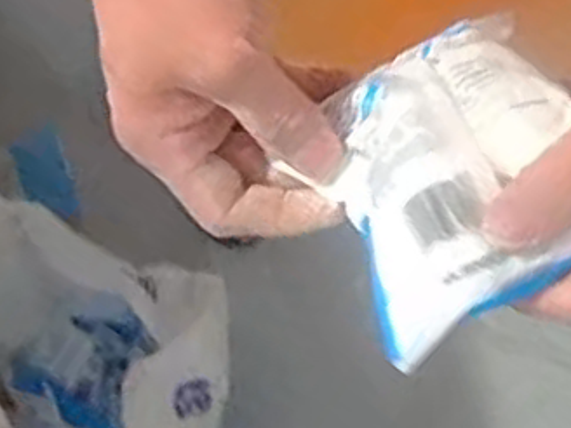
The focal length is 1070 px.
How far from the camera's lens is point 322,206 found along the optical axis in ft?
1.38

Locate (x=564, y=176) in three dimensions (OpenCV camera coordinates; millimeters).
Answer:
(90, -12, 339)

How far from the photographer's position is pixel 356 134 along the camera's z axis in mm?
411

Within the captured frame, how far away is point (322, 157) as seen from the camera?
1.360 feet

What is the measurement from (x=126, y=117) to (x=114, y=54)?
2.3cm

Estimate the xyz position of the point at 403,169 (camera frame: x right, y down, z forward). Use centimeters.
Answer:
(4.1, -1.5, 36.8)

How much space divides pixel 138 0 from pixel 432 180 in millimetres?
122

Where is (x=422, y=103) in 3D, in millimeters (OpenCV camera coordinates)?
(49, -39, 379)

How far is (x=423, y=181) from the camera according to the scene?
363mm

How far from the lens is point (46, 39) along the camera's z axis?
5.109ft

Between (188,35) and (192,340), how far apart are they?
59.3cm

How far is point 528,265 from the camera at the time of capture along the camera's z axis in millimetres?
344

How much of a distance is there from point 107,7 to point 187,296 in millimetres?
615

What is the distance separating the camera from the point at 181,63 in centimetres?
38.3

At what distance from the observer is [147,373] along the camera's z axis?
0.94 m

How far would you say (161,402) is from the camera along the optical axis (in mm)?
931
